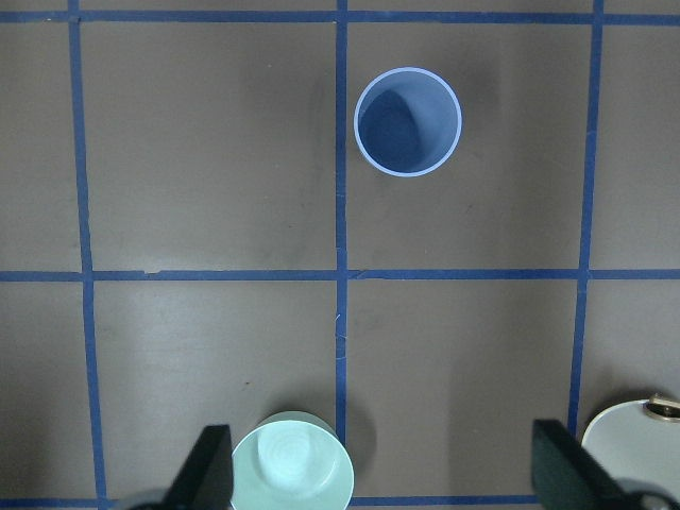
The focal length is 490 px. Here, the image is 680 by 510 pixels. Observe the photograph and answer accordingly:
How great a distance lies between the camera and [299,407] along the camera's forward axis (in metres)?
0.500

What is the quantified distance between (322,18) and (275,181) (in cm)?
15.3

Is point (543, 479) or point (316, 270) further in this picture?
point (316, 270)

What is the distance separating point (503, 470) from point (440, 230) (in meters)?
0.262

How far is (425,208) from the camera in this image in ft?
1.558

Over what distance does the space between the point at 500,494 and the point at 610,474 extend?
0.373ft

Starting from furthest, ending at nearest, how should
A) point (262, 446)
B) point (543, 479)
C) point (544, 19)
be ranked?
point (262, 446), point (544, 19), point (543, 479)

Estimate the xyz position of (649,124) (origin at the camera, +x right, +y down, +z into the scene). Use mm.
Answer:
(293, -125, 467)

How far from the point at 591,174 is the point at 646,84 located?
0.096 metres

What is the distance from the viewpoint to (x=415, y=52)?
0.454 metres

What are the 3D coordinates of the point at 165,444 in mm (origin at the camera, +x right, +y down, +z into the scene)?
(-180, 192, 503)

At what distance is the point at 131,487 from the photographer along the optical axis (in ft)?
1.672

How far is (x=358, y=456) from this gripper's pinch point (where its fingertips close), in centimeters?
37.9

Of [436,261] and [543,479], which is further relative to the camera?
[436,261]

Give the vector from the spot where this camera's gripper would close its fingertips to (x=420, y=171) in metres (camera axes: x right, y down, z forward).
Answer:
(0.047, -0.121, 0.208)

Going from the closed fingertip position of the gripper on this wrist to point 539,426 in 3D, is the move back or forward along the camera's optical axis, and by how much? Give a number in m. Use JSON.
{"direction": "back", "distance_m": 0.019}

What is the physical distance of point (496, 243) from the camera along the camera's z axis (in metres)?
0.481

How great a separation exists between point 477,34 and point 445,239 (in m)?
0.191

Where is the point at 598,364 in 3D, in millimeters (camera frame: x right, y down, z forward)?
(261, 110, 500)

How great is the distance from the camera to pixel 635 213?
0.479 m

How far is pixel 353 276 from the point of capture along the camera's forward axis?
1.582 ft

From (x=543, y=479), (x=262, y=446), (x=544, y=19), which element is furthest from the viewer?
(x=262, y=446)

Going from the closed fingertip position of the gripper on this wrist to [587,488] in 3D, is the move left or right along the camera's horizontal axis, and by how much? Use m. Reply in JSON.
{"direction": "right", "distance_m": 0.044}

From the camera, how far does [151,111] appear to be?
0.455 m

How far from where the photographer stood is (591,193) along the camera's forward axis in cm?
47.6

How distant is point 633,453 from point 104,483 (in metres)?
0.546
